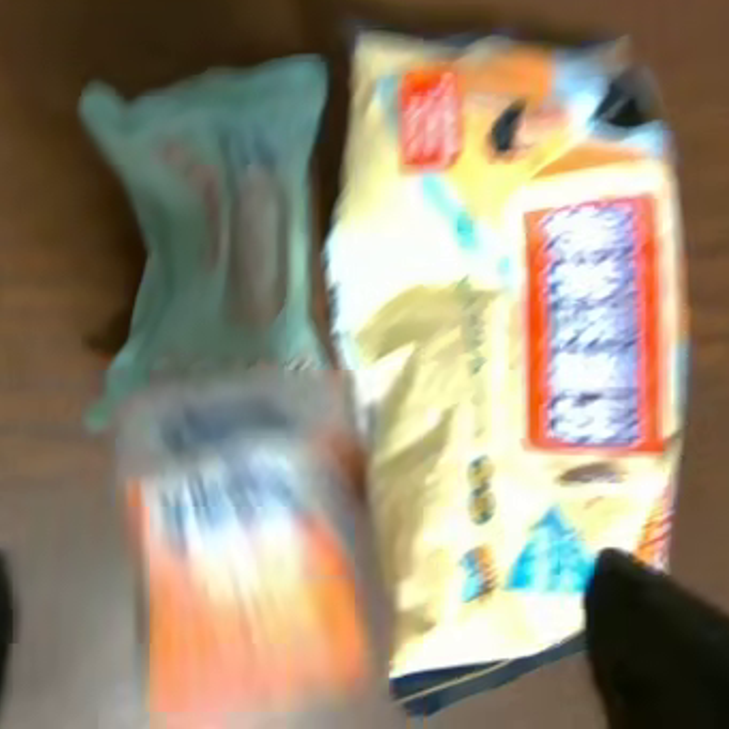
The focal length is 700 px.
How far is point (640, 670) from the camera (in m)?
0.079
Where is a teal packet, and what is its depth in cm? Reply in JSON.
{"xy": [208, 142], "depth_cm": 19.8}
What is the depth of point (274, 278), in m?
0.210
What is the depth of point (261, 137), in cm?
20.3
